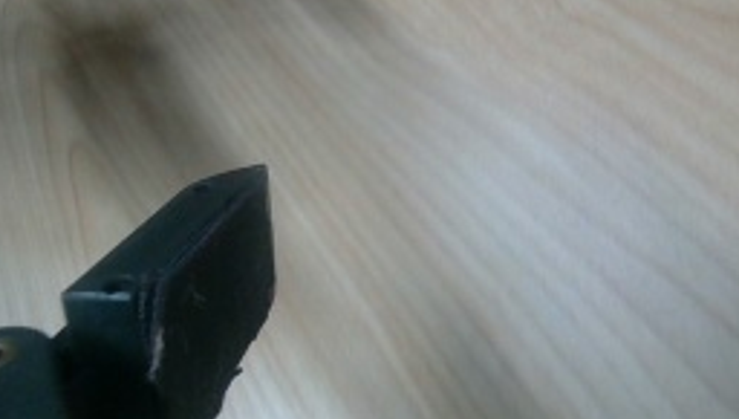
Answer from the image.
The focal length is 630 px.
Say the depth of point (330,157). The depth is 21.7 cm.
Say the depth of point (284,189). The depth is 21.4 cm.
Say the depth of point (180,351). The depth is 7.2 cm.
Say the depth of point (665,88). The depth is 20.1 cm.
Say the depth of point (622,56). The depth is 21.3 cm.
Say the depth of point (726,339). The depth is 15.6 cm.
